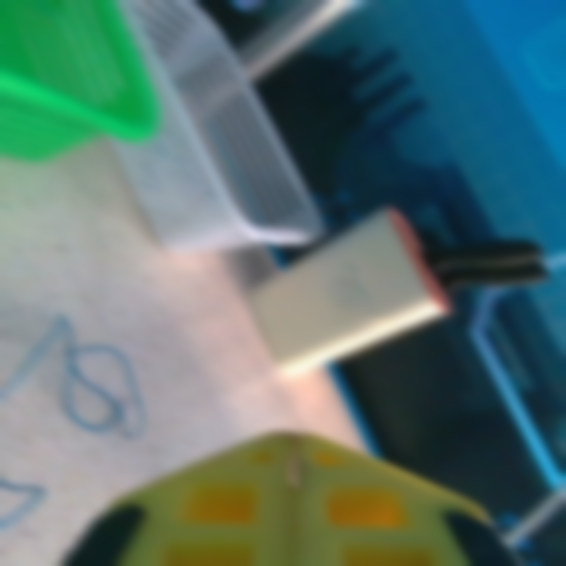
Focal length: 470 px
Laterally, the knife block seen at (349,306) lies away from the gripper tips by 0.06 m to the right.
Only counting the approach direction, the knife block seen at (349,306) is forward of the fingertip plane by 0.39 m.
